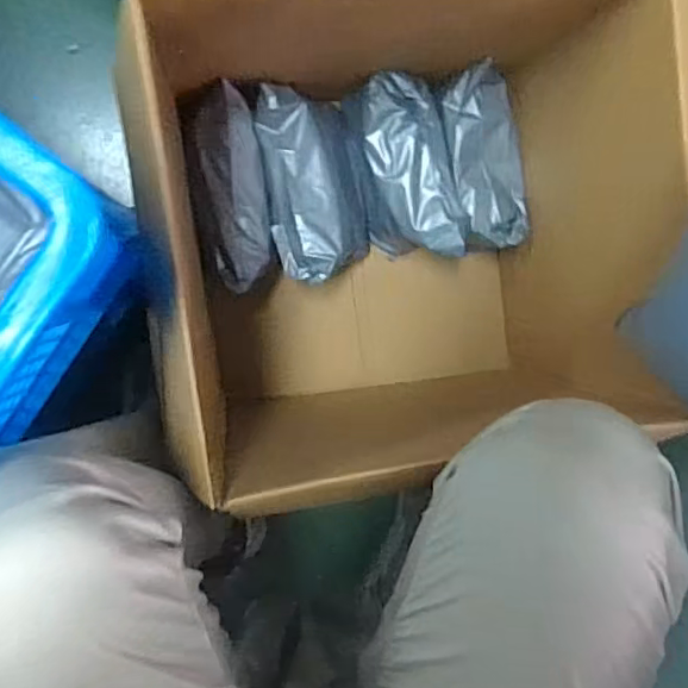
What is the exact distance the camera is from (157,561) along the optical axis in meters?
0.376

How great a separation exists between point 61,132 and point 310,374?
0.403 meters

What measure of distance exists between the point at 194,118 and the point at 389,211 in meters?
0.218

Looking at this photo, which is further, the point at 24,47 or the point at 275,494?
the point at 24,47

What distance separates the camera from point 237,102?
2.174 ft

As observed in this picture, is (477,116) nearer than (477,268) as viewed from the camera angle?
Yes

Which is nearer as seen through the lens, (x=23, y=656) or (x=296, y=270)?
(x=23, y=656)

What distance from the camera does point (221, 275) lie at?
0.671 meters

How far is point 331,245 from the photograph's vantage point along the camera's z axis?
697 millimetres

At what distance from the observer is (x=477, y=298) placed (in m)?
0.848

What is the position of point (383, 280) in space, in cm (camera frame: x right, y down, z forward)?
(4.8, -7.7, 82.6)

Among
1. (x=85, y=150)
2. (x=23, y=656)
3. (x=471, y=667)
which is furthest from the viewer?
(x=85, y=150)

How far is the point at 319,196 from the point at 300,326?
0.174 metres

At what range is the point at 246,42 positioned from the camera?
2.049ft

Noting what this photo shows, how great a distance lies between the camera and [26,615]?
12.56 inches

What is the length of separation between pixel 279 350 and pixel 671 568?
0.509m

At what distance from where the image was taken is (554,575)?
0.352m

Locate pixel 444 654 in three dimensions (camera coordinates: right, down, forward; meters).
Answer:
(0.060, 0.186, 0.412)

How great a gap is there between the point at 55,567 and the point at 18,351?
0.173 m

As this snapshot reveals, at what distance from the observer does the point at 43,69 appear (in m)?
0.797

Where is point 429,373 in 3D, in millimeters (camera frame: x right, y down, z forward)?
(107, 37, 860)

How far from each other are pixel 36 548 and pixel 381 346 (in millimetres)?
564

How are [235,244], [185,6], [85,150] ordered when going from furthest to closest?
[85,150] → [235,244] → [185,6]
